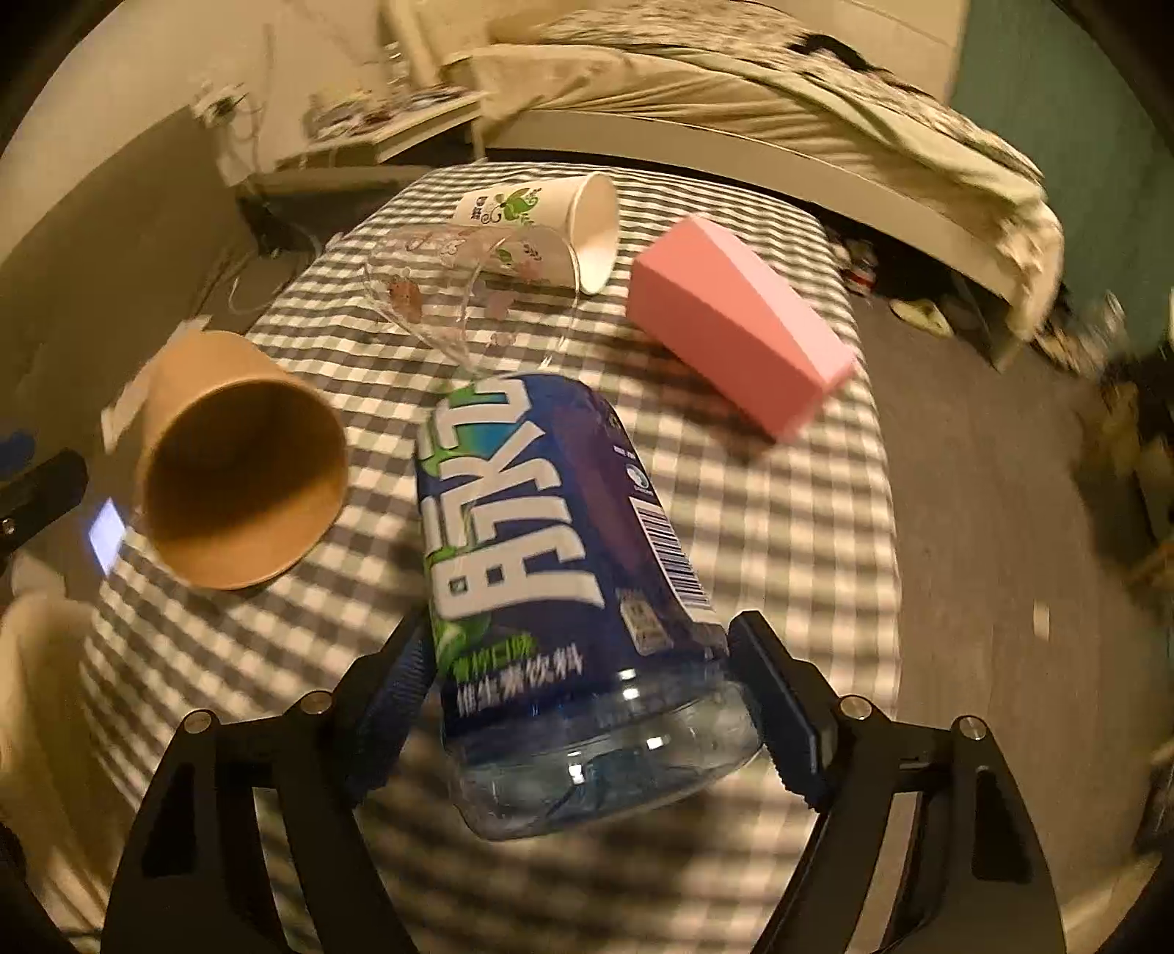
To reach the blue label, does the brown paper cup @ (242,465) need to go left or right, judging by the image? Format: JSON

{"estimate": "right"}

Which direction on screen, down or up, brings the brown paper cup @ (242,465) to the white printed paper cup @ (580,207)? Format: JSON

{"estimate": "up"}

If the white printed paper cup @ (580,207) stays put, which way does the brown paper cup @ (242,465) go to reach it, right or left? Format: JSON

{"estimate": "right"}

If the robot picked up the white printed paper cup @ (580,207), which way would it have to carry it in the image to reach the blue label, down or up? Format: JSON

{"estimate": "down"}

